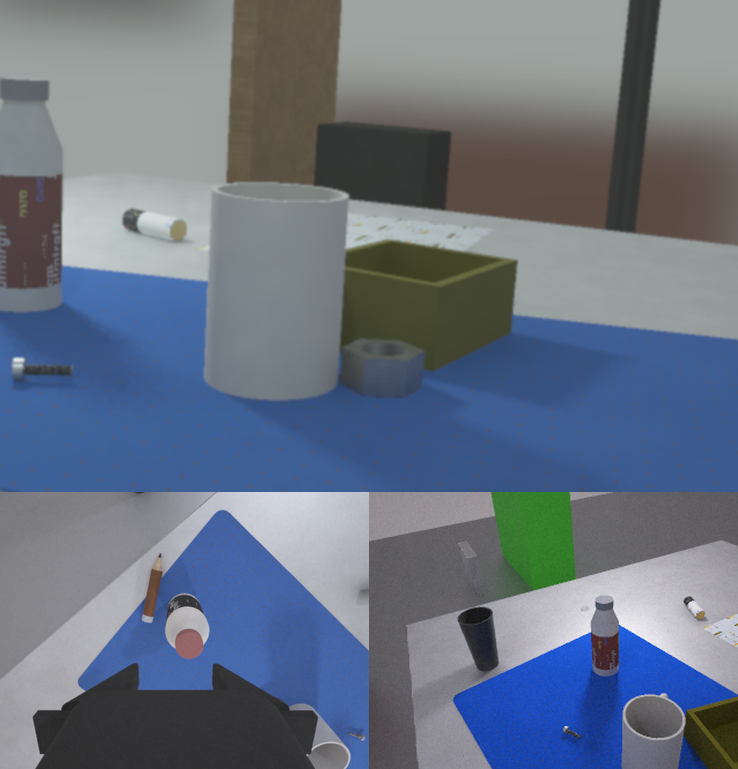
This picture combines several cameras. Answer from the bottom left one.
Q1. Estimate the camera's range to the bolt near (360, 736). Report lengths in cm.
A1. Roughly 52.0 cm

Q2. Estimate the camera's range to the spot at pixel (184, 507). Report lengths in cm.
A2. Roughly 107.8 cm

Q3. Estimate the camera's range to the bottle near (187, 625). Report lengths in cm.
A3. Roughly 30.0 cm

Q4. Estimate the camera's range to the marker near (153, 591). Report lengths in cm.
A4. Roughly 41.3 cm

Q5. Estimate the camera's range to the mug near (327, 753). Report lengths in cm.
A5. Roughly 46.0 cm

